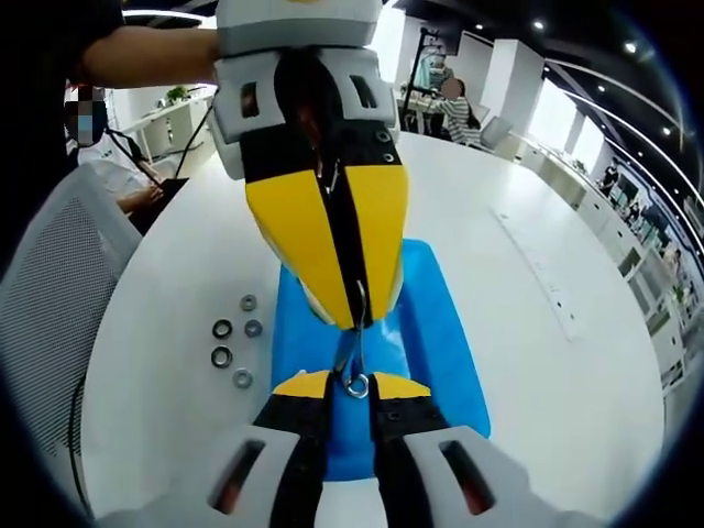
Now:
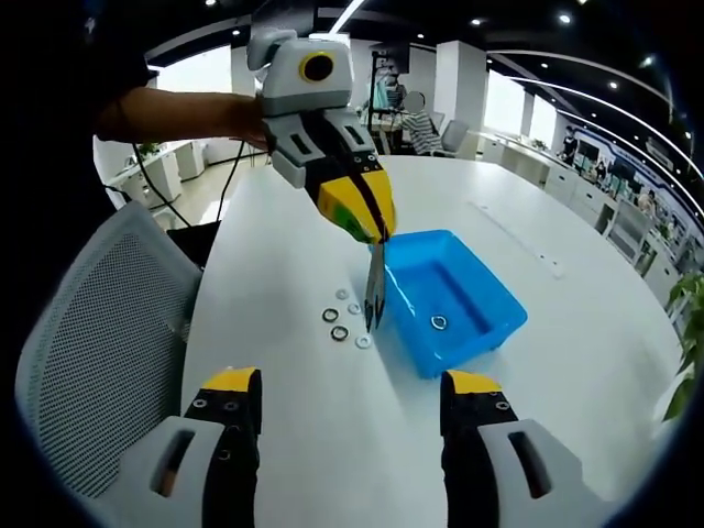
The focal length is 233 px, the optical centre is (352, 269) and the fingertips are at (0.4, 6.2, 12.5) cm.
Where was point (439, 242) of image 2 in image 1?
[411, 258]
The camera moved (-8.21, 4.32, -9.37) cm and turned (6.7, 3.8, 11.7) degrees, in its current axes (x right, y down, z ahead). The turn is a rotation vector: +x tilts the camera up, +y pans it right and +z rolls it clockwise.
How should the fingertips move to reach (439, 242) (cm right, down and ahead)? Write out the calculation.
In image 1: (411, 258)
Lens distortion: too large to triangulate
Depth by eye ≈ 30.5 cm
Right of the camera ≈ 12.0 cm
Down from the camera ≈ -3.7 cm
Offset = (right, down, depth) - fingertips = (12.0, -3.7, 30.5) - (0.4, 6.2, 12.5) = (11.6, -9.9, 18.0) cm
Between the fingers? no
